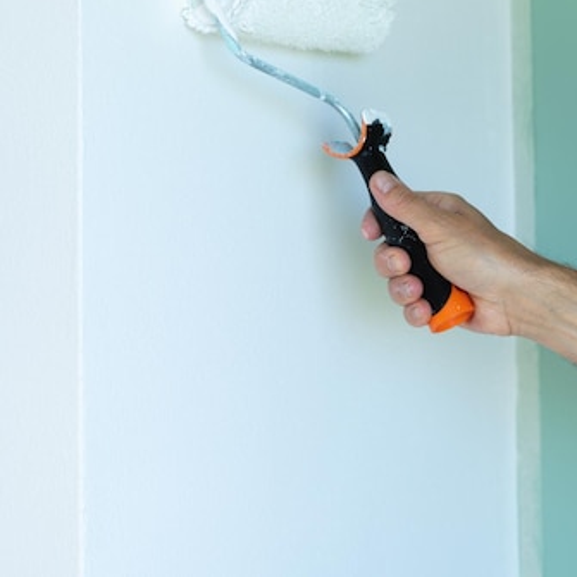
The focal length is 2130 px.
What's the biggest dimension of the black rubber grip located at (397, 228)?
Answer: 0.12 meters
